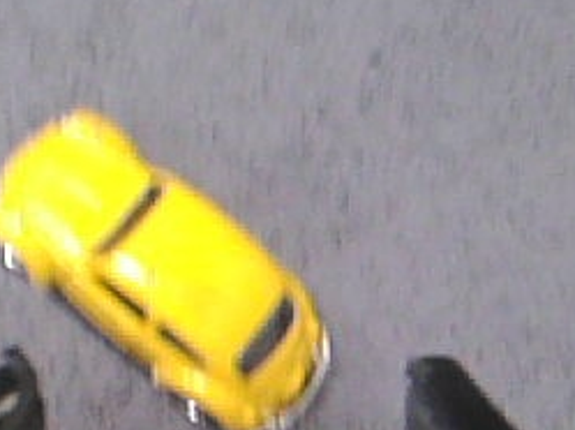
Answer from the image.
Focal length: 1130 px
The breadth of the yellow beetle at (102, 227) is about 4.7 cm.
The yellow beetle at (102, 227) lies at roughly 30.6 cm from the camera.
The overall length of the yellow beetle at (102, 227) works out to 11.1 cm.
